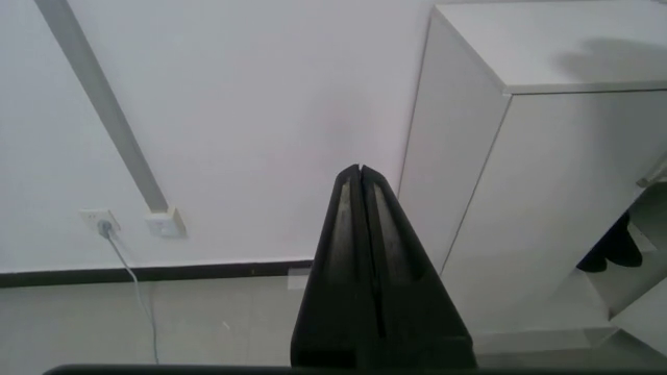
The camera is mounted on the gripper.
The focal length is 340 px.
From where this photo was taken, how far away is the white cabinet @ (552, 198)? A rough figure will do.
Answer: The z-distance from the camera to the white cabinet @ (552, 198) is 48 cm.
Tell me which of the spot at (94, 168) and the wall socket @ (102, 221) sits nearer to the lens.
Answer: Depth-wise, of the spot at (94, 168) and the wall socket @ (102, 221), the nearer is the spot at (94, 168).
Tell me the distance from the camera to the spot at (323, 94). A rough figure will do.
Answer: The spot at (323, 94) appears at a camera distance of 69 cm.
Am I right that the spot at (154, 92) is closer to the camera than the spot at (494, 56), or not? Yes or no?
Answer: no
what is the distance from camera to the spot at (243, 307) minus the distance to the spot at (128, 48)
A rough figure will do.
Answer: Behind the spot at (128, 48), at a greater camera distance, sits the spot at (243, 307), by 46 cm.
